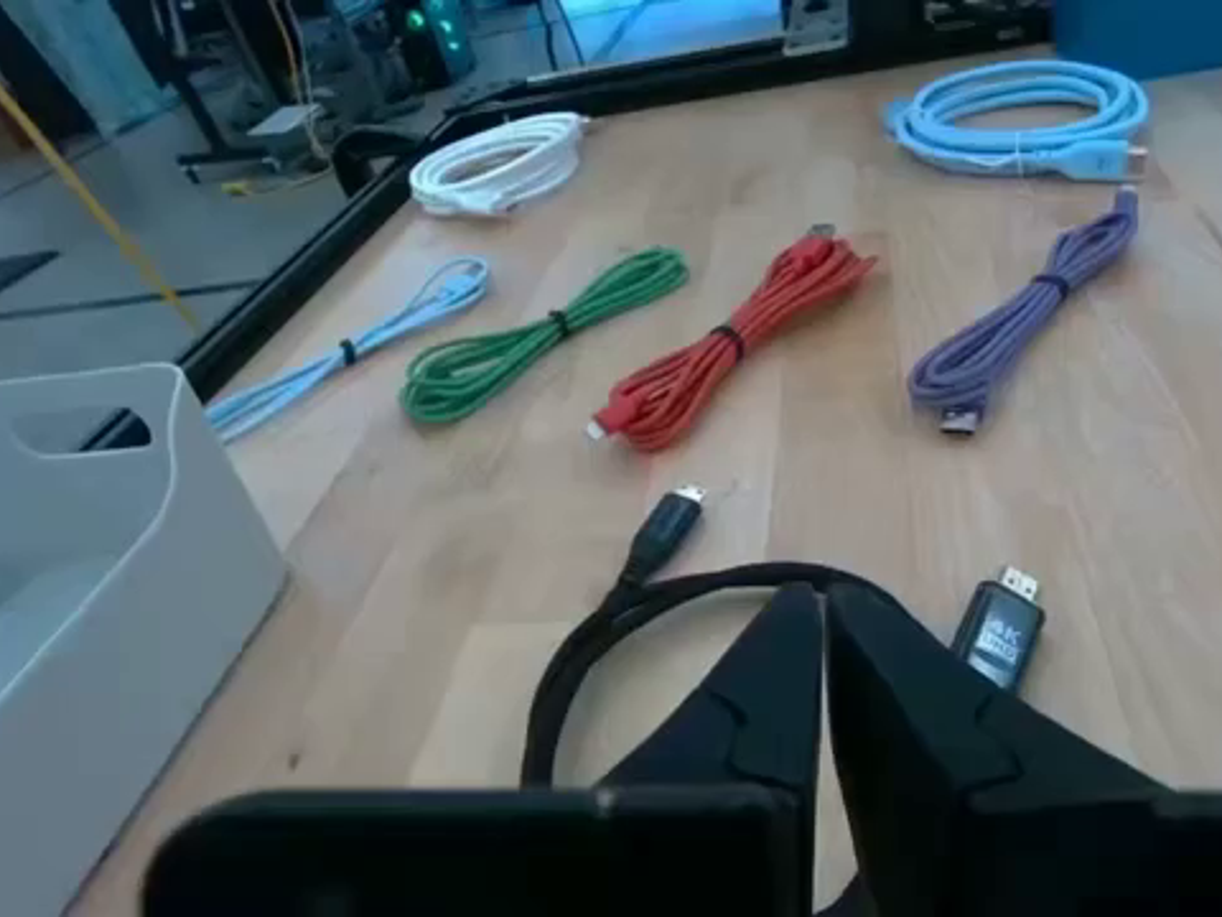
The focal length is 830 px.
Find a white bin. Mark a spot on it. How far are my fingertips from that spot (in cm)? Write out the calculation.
Where the fingertips would meet: at (813, 613), depth ~ 11.0 cm
White bin: at (49, 699), depth ~ 20.9 cm
Ahead = object depth - fingertip depth = 20.9 - 11.0 = 9.9 cm
Right of the fingertips ~ -18.6 cm
Down from the fingertips ~ 4.0 cm
Total distance = sqrt(ahead**2 + right**2 + down**2) = sqrt(9.9**2 + (-18.6)**2 + 4.0**2) = 21.4 cm
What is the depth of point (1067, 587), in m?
0.233
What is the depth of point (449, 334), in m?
0.431
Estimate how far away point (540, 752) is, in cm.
21.5
